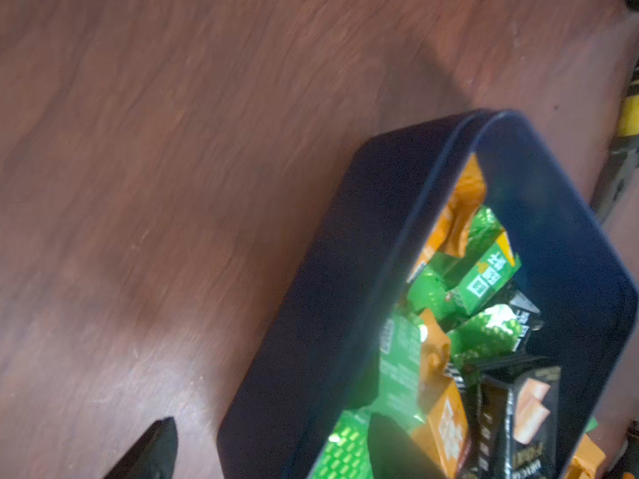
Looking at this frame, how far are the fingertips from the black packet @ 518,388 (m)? 0.13 m
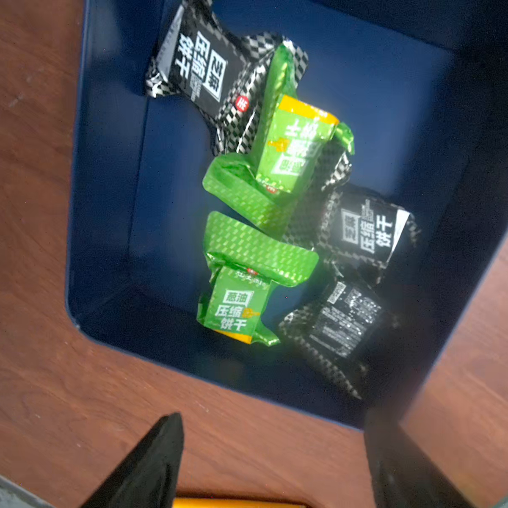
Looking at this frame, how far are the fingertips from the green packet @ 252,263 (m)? 0.09 m
